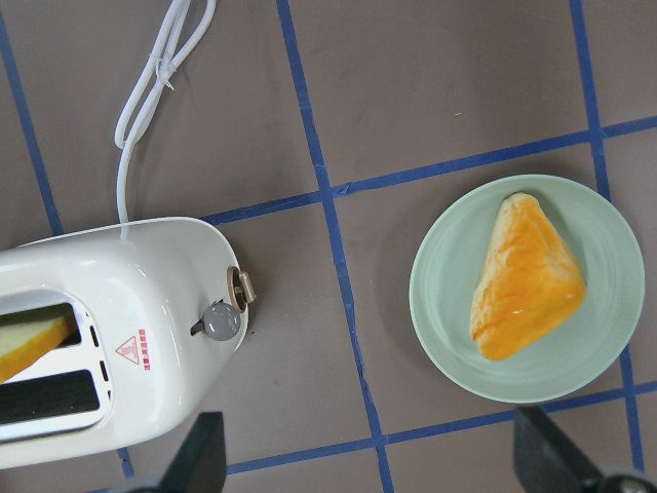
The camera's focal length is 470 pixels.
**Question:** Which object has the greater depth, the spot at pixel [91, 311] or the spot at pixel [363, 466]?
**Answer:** the spot at pixel [363, 466]

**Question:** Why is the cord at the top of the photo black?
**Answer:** The cord is actually white, not black.

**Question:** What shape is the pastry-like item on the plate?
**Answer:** It is roughly triangular with rounded corners.

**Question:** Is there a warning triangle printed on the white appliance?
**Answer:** Yes, a red one.

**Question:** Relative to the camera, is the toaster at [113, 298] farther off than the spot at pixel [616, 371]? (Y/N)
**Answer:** N

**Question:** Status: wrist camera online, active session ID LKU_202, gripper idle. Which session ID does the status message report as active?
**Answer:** LKU_202

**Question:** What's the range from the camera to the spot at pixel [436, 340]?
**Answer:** 0.427 m

